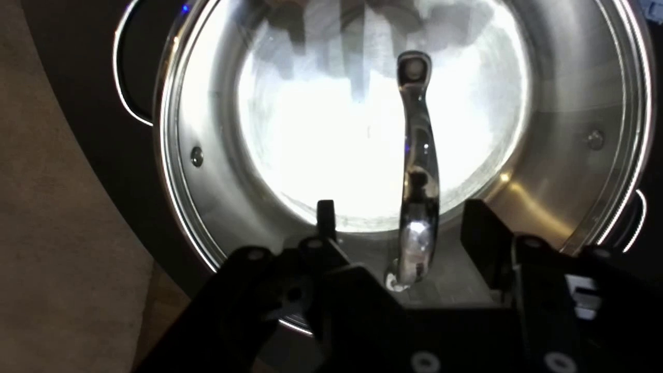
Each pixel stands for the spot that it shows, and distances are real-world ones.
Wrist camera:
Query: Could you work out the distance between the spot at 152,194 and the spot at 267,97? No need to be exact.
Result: around 14 cm
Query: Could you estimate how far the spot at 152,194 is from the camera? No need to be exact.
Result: around 34 cm
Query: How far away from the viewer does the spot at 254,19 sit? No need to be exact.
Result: around 28 cm
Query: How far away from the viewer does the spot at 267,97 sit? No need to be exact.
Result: around 30 cm
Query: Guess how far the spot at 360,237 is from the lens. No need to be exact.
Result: around 34 cm
